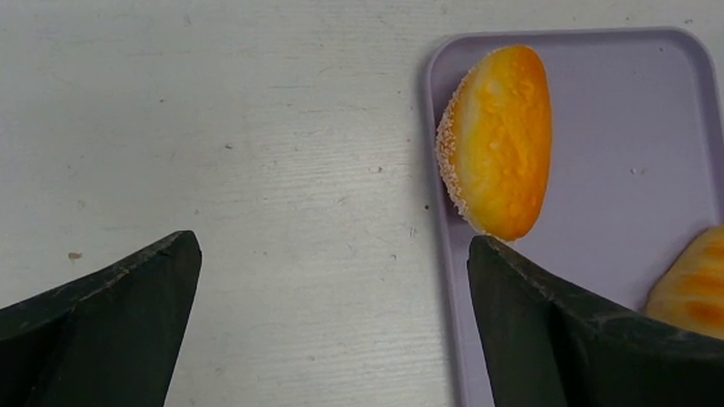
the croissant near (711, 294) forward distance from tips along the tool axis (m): 0.068
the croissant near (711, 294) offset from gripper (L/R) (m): 0.233 to the right
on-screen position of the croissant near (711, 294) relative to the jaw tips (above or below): below
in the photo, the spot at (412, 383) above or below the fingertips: below
